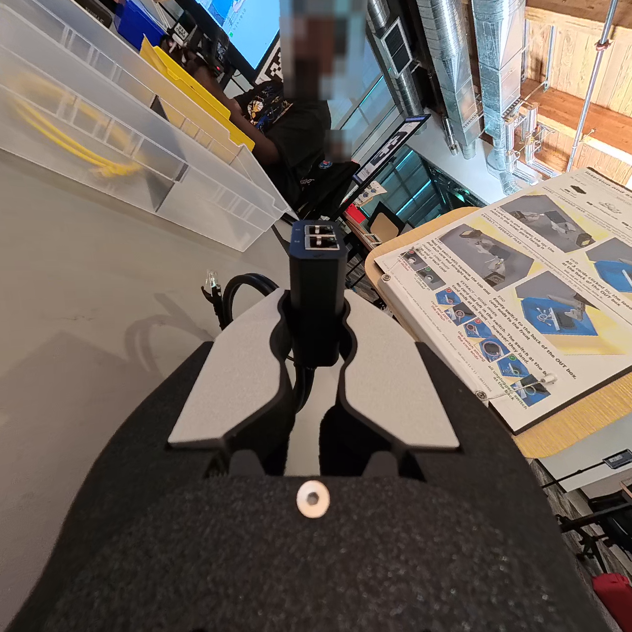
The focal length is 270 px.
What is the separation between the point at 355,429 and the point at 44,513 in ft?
0.47

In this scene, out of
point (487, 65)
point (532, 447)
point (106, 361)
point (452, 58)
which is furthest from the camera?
point (452, 58)

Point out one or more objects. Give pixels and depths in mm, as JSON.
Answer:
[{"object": "pale worktop", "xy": [85, 291], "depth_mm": 193}, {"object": "lit screen", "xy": [250, 30], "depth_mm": 2845}, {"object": "printed instruction sheet", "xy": [513, 291], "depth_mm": 362}, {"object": "black shirt", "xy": [301, 147], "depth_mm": 1158}, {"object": "wooden board", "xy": [554, 431], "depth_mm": 279}, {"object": "blue box", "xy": [136, 24], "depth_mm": 975}]

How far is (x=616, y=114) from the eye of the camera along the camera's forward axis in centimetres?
296.0

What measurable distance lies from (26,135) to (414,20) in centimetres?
572.3

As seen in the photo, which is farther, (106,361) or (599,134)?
(599,134)

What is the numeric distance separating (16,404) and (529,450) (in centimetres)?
40.6

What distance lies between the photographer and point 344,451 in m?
0.24

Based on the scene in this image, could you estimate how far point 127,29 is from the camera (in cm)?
97.1

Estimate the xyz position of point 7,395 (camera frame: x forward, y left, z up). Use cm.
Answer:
(12.9, 15.0, -3.9)

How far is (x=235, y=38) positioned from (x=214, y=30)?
24.9 cm

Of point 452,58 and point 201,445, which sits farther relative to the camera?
point 452,58

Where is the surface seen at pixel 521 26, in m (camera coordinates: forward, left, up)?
(2.609, -2.023, 2.845)

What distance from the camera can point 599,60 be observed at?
7.264ft

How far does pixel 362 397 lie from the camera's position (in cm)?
7.4

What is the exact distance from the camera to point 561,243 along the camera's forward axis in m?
0.39

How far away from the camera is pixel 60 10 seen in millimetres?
283

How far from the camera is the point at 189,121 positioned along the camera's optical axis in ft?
1.33
